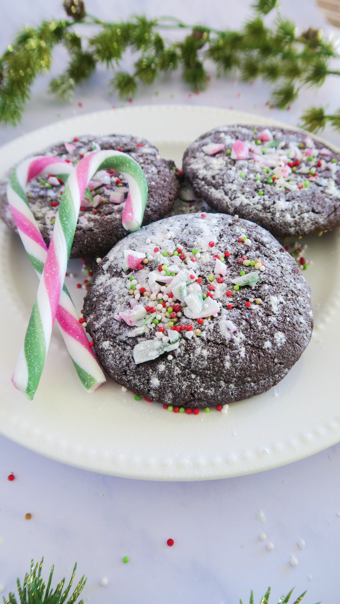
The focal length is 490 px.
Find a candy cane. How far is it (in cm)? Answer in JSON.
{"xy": [62, 256], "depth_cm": 16.6}
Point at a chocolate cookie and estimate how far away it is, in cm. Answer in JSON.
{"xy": [199, 311], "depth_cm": 15.9}
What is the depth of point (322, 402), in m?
0.160
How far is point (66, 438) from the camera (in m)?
0.151
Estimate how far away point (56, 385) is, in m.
0.164
